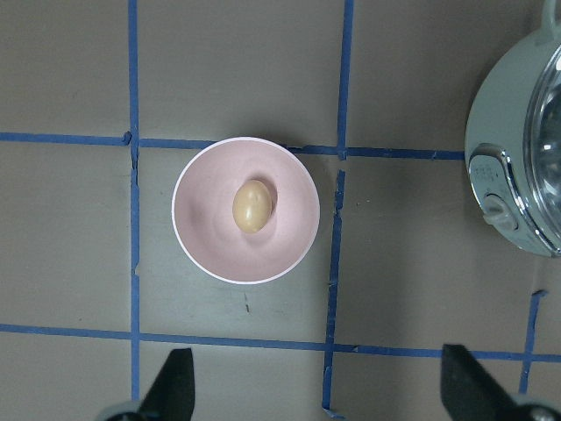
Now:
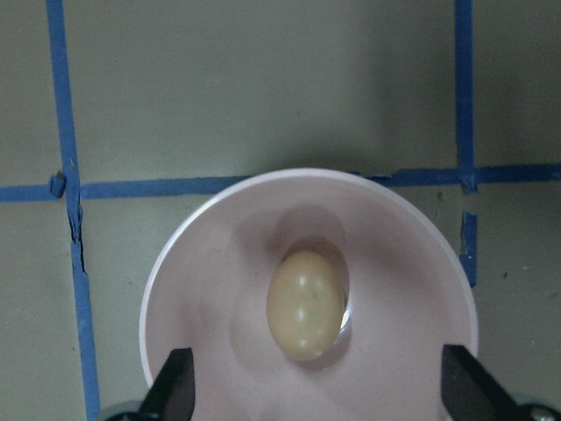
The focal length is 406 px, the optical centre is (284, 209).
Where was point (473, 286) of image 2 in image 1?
[340, 208]
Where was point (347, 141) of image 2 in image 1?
[281, 128]
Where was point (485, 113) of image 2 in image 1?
[351, 119]
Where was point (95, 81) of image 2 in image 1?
[152, 84]
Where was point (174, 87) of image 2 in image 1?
[193, 91]
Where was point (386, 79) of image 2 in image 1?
[302, 97]
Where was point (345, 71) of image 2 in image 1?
[282, 91]
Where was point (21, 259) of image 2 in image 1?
[103, 176]
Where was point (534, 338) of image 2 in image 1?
[370, 239]
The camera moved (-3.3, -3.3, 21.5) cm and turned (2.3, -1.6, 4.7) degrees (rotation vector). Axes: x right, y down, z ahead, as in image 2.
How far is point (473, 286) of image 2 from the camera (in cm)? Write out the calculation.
Same point in image 1: (340, 208)
Lens distortion: small
Without the rotation = (340, 208) rotated by (-2.3, 1.6, -4.7) degrees = (352, 219)
Parallax in x = 352 − 473 = -121 px
Pixels from centre = 352 − 284 = 68 px
Depth = (focal length × move right − pixels from centre × move ahead) ÷ parallax = (406 × (-3.3) − 68 × 21.5) ÷ (-121) = (-1339.8 − 1462) ÷ (-121) = -2801.8 ÷ (-121) = 23.2 cm
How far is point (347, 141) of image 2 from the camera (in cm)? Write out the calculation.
Same point in image 1: (281, 128)
Lens distortion: small
Without the rotation = (281, 128) rotated by (-2.3, 1.6, -4.7) degrees = (286, 145)
Parallax in x = 286 − 347 = -61 px
Pixels from centre = 286 − 284 = 2 px
Depth = (focal length × move right − pixels from centre × move ahead) ÷ parallax = (406 × (-3.3) − 2 × 21.5) ÷ (-61) = (-1339.8 − 43) ÷ (-61) = -1382.8 ÷ (-61) = 22.7 cm
